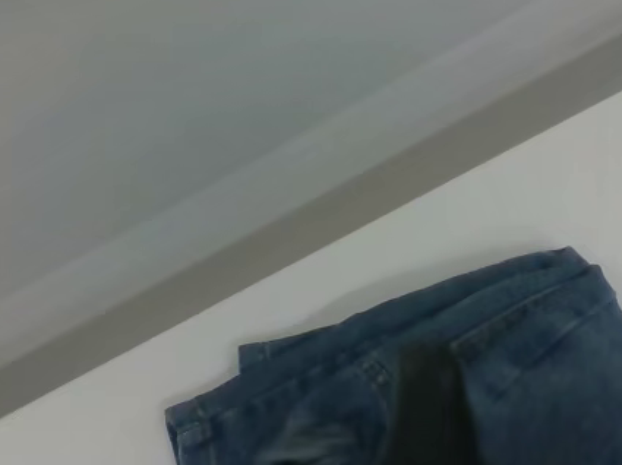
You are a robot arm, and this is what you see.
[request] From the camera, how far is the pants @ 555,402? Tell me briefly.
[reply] 52.0 centimetres or so.
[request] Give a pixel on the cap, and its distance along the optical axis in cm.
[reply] I don't see the cap anywhere in the frame.
